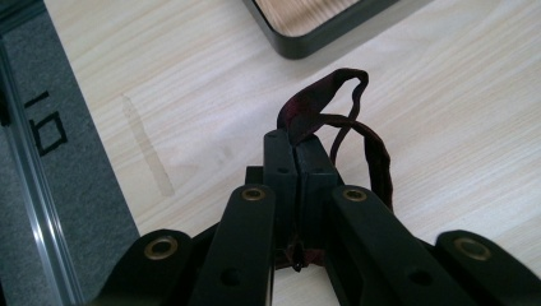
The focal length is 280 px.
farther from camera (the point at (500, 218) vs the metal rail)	the metal rail
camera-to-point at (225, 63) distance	20.7 centimetres
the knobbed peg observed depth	no knobbed peg visible
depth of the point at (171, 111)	20.7 centimetres
